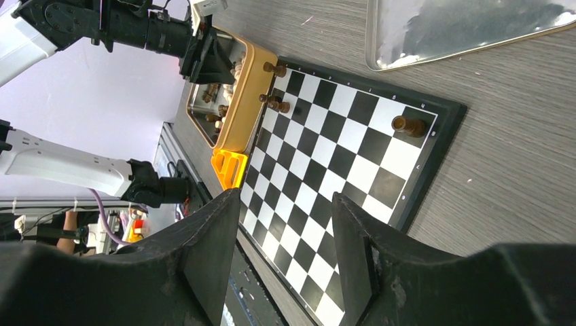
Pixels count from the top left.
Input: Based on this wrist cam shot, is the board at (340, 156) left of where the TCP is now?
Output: no
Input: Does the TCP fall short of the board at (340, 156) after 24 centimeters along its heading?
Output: no
